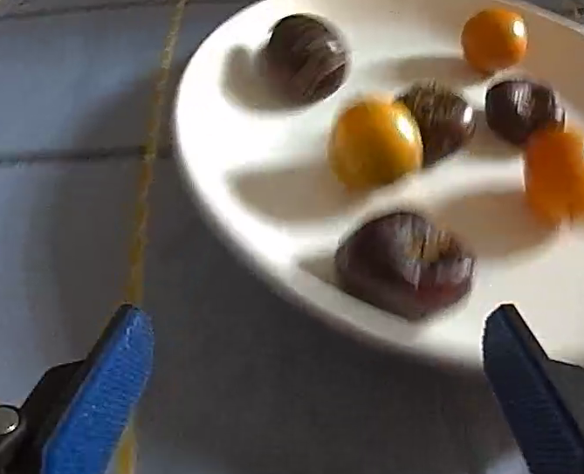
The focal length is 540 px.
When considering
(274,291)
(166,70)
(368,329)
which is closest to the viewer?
(368,329)

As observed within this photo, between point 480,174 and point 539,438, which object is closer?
point 539,438

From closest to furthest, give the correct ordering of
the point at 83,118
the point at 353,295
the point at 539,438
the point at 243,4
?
the point at 539,438 < the point at 353,295 < the point at 83,118 < the point at 243,4

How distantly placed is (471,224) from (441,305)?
0.187ft

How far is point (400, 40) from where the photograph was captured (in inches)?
11.53

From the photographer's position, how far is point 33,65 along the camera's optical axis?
287mm

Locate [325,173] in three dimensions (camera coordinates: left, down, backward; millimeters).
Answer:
(-14, -27, -223)

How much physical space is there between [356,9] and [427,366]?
209 mm

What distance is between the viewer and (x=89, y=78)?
0.279 metres

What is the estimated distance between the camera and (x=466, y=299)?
7.18 inches

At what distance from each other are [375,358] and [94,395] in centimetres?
11.0

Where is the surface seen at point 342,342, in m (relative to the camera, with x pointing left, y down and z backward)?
(-0.017, 0.036, -0.181)

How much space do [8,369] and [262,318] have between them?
0.307 ft

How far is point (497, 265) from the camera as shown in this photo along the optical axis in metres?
0.194

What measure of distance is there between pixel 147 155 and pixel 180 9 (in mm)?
153

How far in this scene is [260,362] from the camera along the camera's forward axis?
0.577 ft

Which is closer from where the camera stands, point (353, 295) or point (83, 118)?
point (353, 295)

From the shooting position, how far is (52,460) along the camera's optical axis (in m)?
0.070

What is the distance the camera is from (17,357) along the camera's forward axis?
170 millimetres

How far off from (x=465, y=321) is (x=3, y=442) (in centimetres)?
14.8

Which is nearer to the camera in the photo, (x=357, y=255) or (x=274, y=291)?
(x=357, y=255)

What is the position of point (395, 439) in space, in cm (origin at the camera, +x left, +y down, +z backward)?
(-3.1, 6.4, -15.9)

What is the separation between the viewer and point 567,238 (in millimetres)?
203
